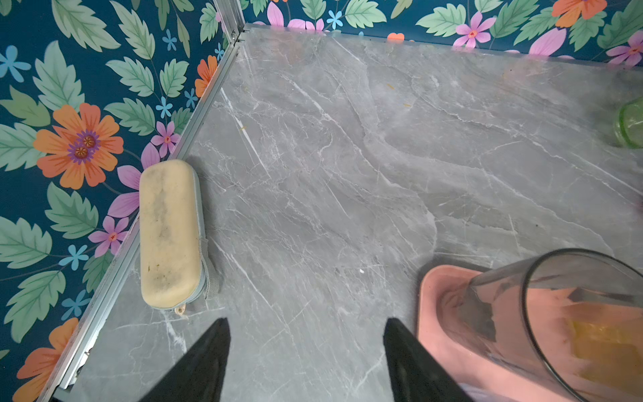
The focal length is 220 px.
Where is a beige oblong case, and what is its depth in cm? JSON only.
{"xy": [177, 270], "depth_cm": 25.3}
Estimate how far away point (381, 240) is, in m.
0.294
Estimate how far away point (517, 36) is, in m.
0.399
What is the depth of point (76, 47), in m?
0.269
